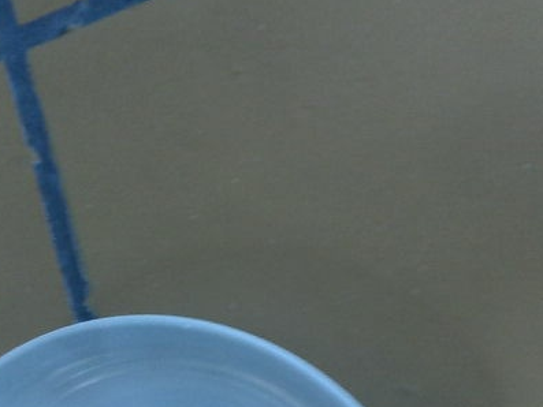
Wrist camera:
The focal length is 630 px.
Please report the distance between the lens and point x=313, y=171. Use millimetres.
In camera coordinates, point x=313, y=171 has a depth of 223 millimetres.
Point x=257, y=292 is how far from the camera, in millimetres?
Point x=257, y=292 appears at a camera distance of 224 millimetres.
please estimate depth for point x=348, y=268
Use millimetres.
The estimated depth of point x=348, y=268 from the camera is 218 millimetres.
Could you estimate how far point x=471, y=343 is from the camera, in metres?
The camera sees point x=471, y=343 at a depth of 0.207 metres.
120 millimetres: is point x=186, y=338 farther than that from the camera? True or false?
True
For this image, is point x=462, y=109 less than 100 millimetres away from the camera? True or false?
False
